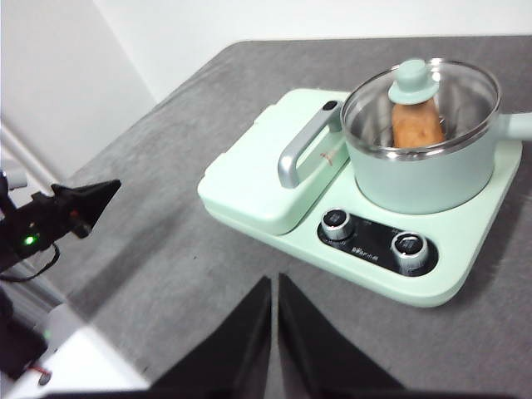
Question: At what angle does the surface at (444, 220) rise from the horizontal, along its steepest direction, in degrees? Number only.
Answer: 1

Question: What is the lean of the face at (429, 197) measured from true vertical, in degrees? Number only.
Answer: 1

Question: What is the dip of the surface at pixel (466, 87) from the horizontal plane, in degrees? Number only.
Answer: 53

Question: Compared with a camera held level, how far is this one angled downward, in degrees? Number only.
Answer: 41

